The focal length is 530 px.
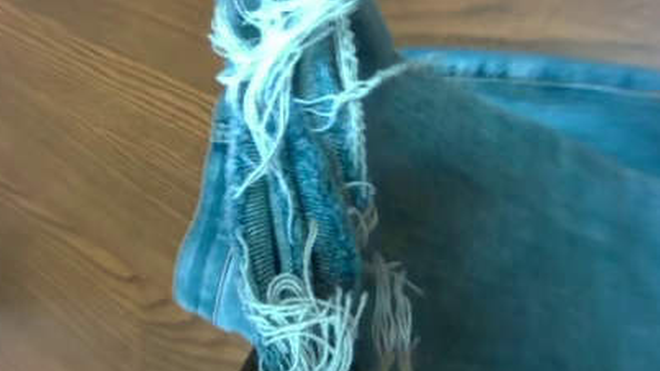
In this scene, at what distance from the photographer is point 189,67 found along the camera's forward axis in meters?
0.420

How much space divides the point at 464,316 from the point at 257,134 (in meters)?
0.210

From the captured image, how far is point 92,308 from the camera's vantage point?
0.457 metres

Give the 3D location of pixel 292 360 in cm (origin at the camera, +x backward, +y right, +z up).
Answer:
(-7.8, -0.6, -2.5)

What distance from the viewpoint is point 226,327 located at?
1.092 ft

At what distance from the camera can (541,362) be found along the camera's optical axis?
0.870 feet

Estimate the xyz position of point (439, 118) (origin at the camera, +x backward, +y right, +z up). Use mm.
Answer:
(-299, 60, 37)

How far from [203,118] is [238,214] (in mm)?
337

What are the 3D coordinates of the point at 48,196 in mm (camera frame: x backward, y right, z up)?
(-486, -267, -11)

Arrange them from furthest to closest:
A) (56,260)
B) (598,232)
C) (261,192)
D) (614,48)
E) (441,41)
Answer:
(56,260), (441,41), (614,48), (598,232), (261,192)

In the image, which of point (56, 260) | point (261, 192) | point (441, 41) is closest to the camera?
point (261, 192)

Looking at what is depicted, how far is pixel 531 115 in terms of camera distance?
290 millimetres

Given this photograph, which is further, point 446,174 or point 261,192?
point 446,174

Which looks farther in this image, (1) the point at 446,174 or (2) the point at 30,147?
(2) the point at 30,147

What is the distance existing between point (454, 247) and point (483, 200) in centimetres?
2.9

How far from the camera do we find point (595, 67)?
29.2 centimetres

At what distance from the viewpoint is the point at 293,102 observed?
9.1cm

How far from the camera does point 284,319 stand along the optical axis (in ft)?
0.271

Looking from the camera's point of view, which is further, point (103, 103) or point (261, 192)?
point (103, 103)

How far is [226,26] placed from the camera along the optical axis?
0.098 metres

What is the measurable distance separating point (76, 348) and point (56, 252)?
90 millimetres

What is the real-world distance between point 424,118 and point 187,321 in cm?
24.5

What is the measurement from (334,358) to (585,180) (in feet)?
0.771
